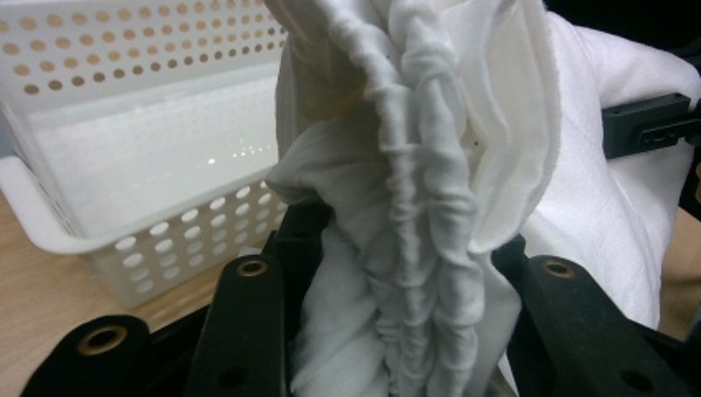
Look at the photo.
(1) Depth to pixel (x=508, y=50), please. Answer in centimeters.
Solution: 6.9 centimeters.
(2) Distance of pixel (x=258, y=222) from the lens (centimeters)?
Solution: 22.9 centimeters.
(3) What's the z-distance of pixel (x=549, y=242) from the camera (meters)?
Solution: 0.095 meters.
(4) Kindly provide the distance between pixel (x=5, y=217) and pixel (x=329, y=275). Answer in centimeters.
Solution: 25.7 centimeters.
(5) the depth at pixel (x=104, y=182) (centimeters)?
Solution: 25.5 centimeters.
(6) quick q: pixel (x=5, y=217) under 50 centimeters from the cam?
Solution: Yes.
